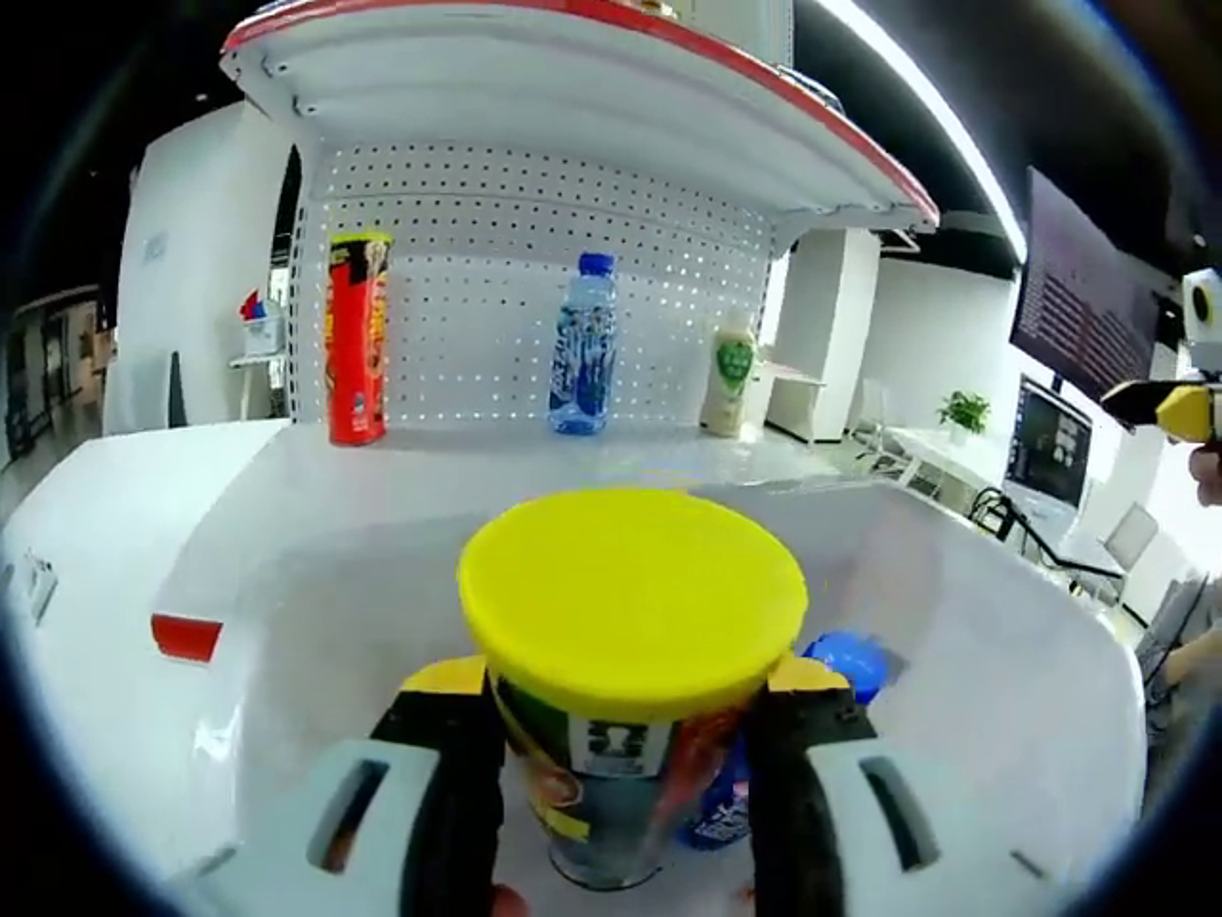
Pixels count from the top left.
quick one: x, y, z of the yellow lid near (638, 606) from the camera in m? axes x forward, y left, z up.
(0.068, -0.003, -0.025)
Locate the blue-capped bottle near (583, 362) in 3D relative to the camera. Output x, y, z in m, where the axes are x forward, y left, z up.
(0.428, 0.043, 0.111)
